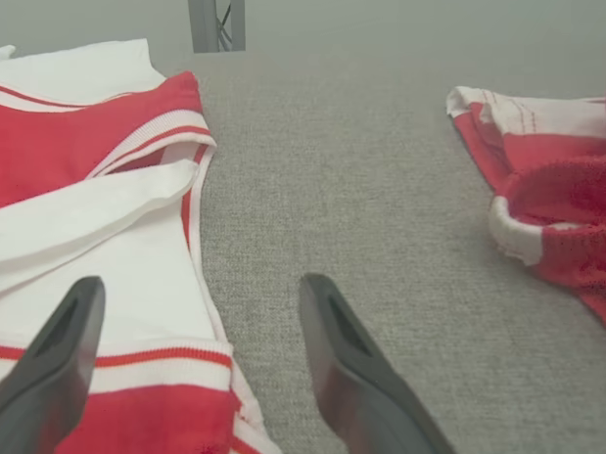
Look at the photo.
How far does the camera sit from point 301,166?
Close to 22.3 cm.

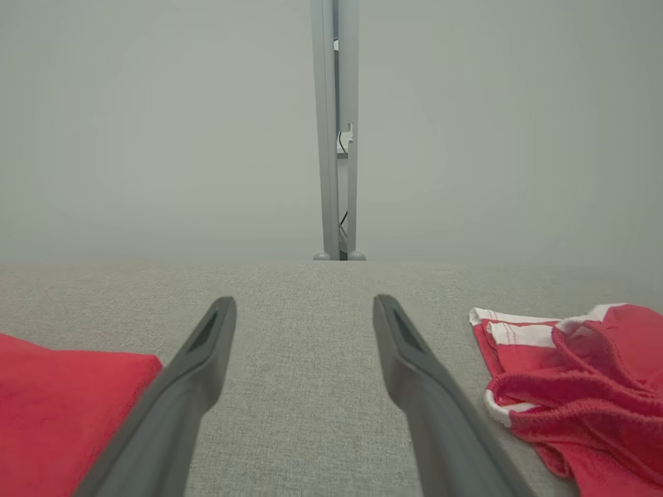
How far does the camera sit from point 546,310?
Close to 34.2 cm.

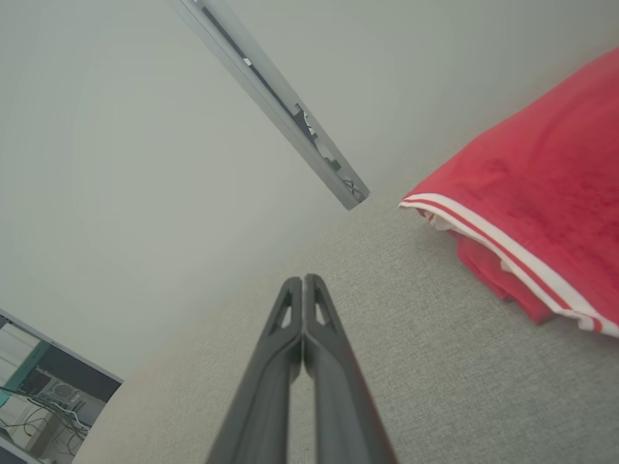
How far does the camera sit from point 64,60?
Close to 45.0 cm.

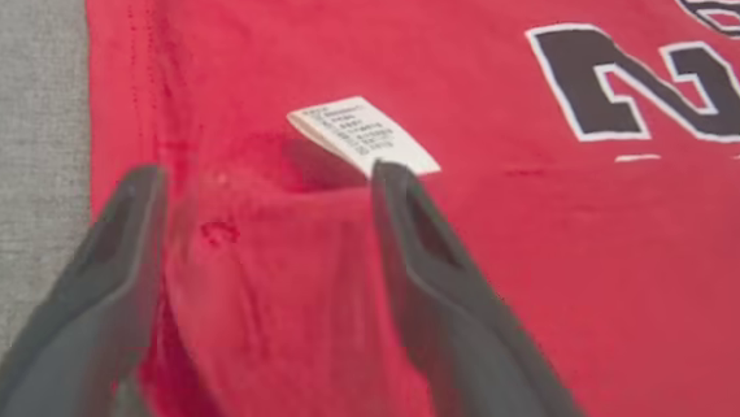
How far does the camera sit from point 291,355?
Close to 14.2 cm.

